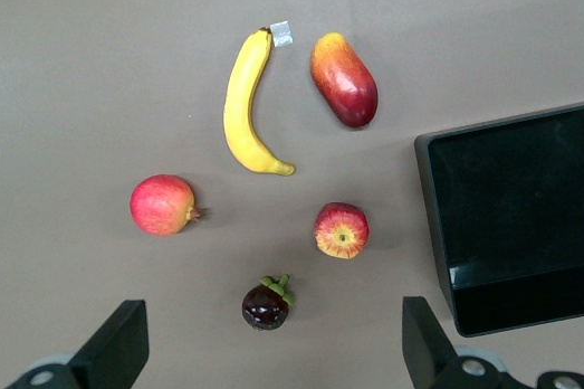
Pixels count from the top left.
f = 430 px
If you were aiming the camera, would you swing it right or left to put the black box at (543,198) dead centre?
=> right
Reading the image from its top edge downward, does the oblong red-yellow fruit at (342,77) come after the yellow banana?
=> no
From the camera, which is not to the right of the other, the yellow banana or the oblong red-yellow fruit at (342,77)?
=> the yellow banana
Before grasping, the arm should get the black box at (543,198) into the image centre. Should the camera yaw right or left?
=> right
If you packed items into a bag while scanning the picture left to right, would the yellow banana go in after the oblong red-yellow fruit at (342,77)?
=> no
